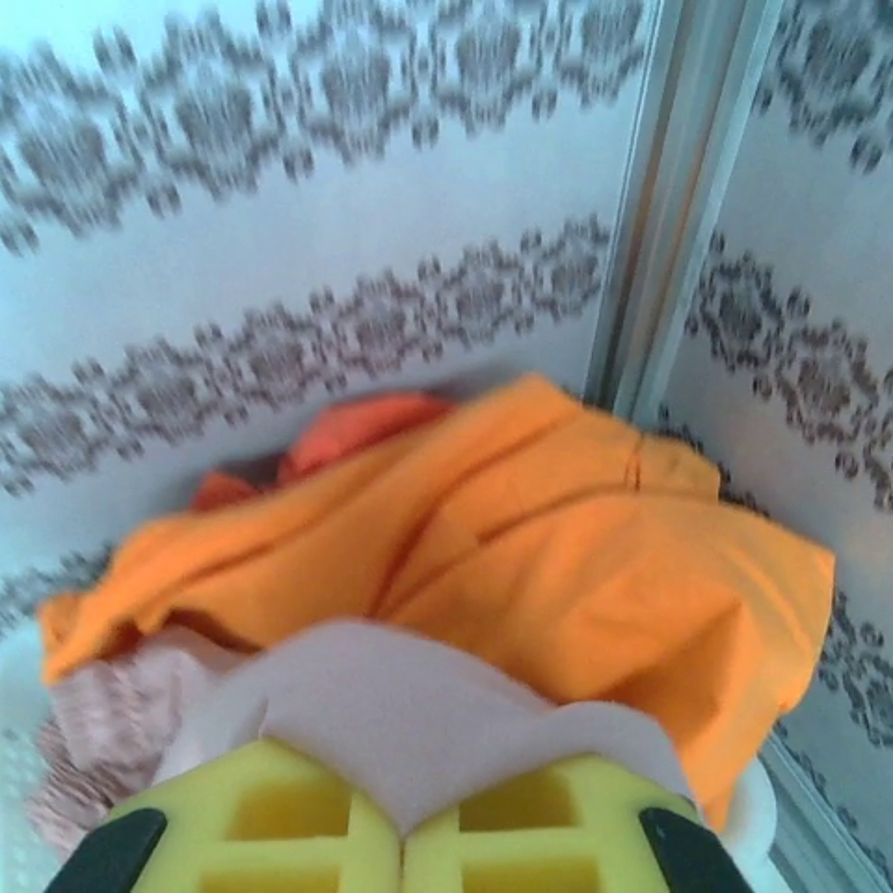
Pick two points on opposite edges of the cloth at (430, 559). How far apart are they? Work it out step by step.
Real size ≈ 29.1 cm
Opposite edges: (213, 512), (818, 644)
Size in pixels = sqrt((818 - 213)^2 + (644 - 512)^2) = 619 px
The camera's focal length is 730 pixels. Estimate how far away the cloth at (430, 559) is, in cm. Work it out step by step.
Depth = focal length * real size / size in pixels = 730 * 29.1 / 619 = 34.3 cm
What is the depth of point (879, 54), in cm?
27.0
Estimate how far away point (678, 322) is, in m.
0.43
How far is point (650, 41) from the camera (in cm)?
33.3
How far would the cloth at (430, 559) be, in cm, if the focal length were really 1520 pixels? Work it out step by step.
Depth = focal length * real size / size in pixels = 1520 * 29.1 / 619 = 71.5 cm
